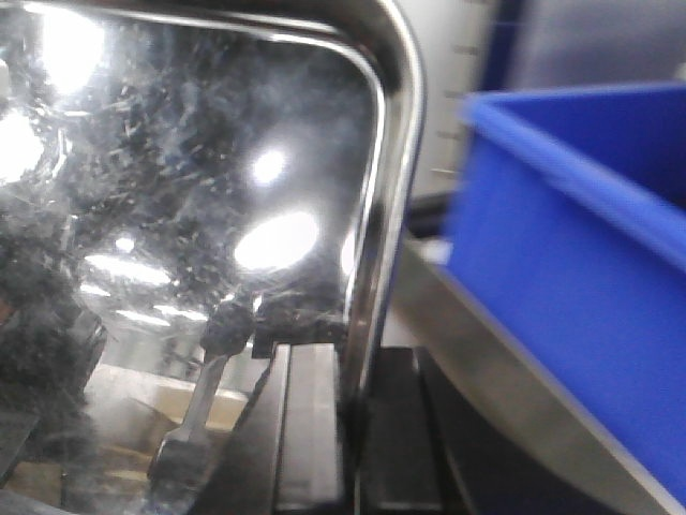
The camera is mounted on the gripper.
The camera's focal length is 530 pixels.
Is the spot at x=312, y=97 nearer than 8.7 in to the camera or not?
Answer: yes
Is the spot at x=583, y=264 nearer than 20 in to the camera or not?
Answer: yes
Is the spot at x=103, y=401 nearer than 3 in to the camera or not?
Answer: no
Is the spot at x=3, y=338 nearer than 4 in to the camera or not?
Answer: no
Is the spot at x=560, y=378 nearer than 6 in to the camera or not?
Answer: no
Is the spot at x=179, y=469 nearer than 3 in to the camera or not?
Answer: no
